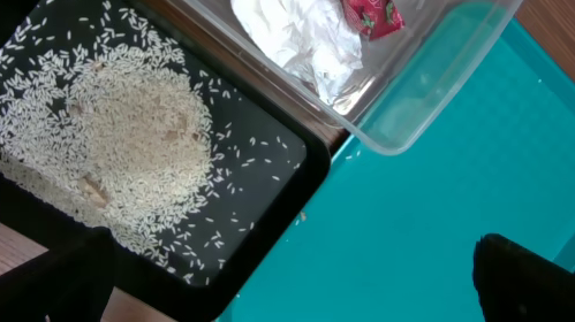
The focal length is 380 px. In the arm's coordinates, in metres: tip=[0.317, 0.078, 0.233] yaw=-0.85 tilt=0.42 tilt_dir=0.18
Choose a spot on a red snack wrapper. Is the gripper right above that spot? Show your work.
Red snack wrapper: pixel (373, 17)
Going straight down, the gripper lands at: (235, 127)
Gap right in the picture ≈ 0.104 m
Gap up in the picture ≈ 0.091 m
Picture right, in the arm's axes = (cos(yaw), sin(yaw)) = (cos(-0.85), sin(-0.85)) = (0.660, -0.751)
Picture up, in the arm's axes = (-sin(yaw), cos(yaw)) = (0.751, 0.660)
Move = gap right × picture right + gap up × picture up = 0.104 × (0.660, -0.751) + 0.091 × (0.751, 0.660) = (0.137, -0.018) m
Goal = tip + move = (0.317, 0.078) + (0.137, -0.018) = (0.454, 0.060) m
Length of the move = √(0.137² + (-0.018)²) = 0.138 m
Lined up (within 0.02 m)? 0.138 ≥ 0.02, so no
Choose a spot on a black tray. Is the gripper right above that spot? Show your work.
Black tray: pixel (193, 303)
Going straight down, the gripper lands at: (235, 127)
Gap right in the picture ≈ -0.039 m
Gap up in the picture ≈ -0.156 m
Picture right, in the arm's axes = (cos(yaw), sin(yaw)) = (cos(-0.85), sin(-0.85)) = (0.660, -0.751)
Picture up, in the arm's axes = (-sin(yaw), cos(yaw)) = (0.751, 0.660)
Move = gap right × picture right + gap up × picture up = -0.039 × (0.660, -0.751) + (-0.156) × (0.751, 0.660) = (-0.143, -0.074) m
Goal = tip + move = (0.317, 0.078) + (-0.143, -0.074) = (0.174, 0.004) m
Length of the move = √((-0.143)² + (-0.074)²) = 0.161 m
Lined up (within 0.02 m)? 0.161 ≥ 0.02, so no
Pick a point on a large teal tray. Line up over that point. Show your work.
Large teal tray: pixel (517, 170)
Going straight down, the gripper lands at: (235, 127)
Gap right in the picture ≈ 0.294 m
Gap up in the picture ≈ -0.052 m
Picture right, in the arm's axes = (cos(yaw), sin(yaw)) = (cos(-0.85), sin(-0.85)) = (0.660, -0.751)
Picture up, in the arm's axes = (-sin(yaw), cos(yaw)) = (0.751, 0.660)
Move = gap right × picture right + gap up × picture up = 0.294 × (0.660, -0.751) + (-0.052) × (0.751, 0.660) = (0.155, -0.255) m
Goal = tip + move = (0.317, 0.078) + (0.155, -0.255) = (0.472, -0.177) m
Length of the move = √(0.155² + (-0.255)²) = 0.298 m
Lined up before moving (within 0.02 m)? 0.298 ≥ 0.02, so no
